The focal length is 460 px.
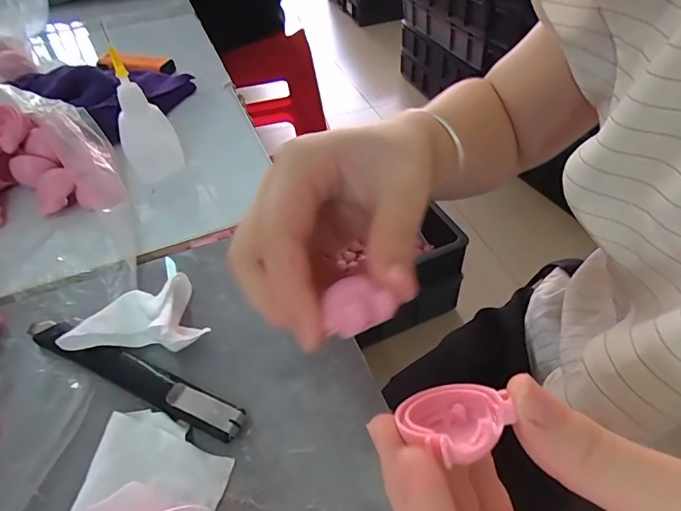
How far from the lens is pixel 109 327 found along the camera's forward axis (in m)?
0.223

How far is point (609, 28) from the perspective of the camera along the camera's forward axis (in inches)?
9.61

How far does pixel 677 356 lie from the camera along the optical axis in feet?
0.587

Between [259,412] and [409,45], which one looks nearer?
[259,412]

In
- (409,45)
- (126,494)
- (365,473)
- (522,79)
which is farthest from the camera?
(409,45)

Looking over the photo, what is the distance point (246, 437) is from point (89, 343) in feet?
0.296

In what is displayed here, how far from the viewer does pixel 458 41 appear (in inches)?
64.12

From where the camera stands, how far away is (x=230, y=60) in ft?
3.580

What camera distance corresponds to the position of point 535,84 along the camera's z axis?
33.3 cm

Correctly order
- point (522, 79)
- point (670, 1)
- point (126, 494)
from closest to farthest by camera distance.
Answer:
point (126, 494) < point (670, 1) < point (522, 79)

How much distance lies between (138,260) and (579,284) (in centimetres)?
32.5

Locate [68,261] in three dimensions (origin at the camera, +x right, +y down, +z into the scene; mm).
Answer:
(-165, 4, 276)

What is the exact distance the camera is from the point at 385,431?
0.127 meters

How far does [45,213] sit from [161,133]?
9.2cm

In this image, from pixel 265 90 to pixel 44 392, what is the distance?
4.723 ft

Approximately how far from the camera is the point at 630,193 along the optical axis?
222 millimetres

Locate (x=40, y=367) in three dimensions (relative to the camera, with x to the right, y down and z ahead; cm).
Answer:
(-15.1, 5.6, 23.0)

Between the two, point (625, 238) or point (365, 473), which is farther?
point (625, 238)

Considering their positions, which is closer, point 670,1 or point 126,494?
point 126,494

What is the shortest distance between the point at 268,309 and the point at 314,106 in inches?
58.87

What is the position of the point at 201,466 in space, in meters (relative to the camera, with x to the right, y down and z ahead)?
(-0.058, 0.088, 0.190)

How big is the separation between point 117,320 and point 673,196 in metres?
0.266

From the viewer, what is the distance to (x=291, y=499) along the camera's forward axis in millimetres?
182
